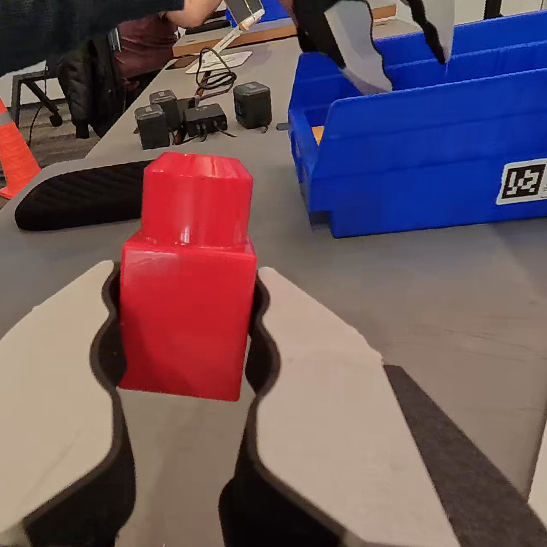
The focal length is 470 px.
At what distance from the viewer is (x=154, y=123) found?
0.77m

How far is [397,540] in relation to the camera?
0.06 metres

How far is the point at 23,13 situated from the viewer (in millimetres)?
353

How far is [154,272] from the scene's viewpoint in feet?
0.35

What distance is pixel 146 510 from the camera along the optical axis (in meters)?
0.19

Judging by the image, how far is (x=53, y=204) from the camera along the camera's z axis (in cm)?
44.7

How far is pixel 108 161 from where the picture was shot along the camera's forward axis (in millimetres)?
629

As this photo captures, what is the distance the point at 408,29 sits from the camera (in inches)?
57.53

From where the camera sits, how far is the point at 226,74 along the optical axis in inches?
49.82
